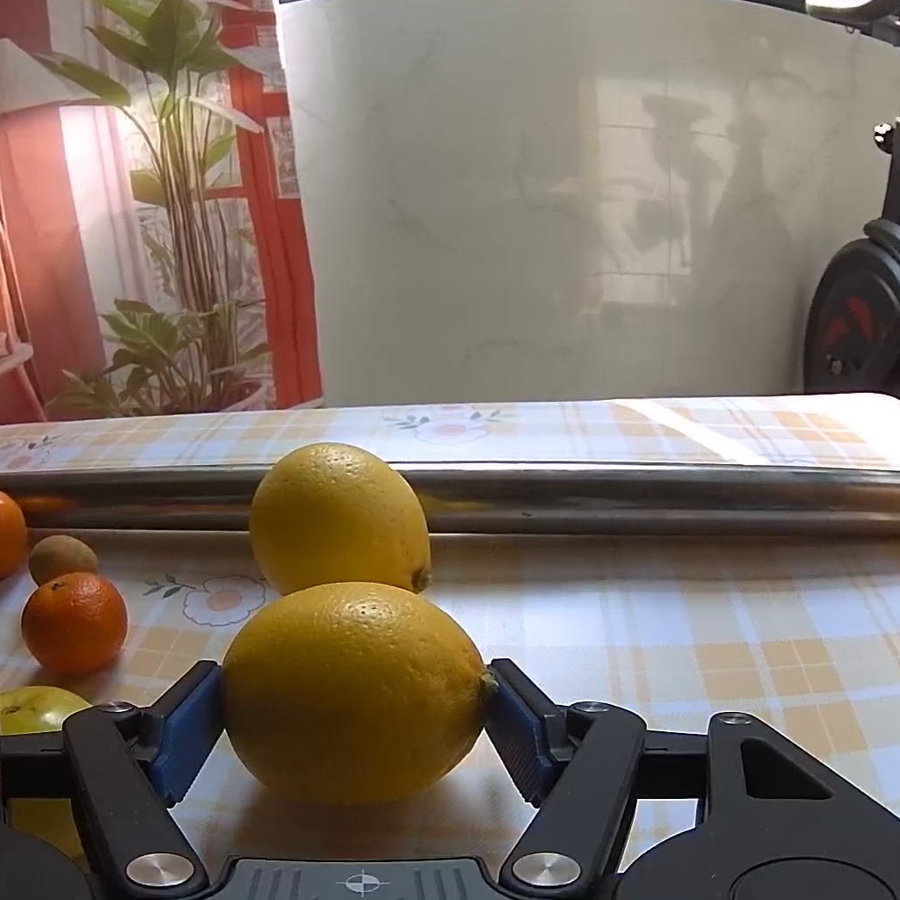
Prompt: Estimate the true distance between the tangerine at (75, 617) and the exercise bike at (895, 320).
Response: 43.4 inches.

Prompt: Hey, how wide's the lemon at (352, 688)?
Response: 2.0 inches.

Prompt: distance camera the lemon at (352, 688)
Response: 4.6 inches.

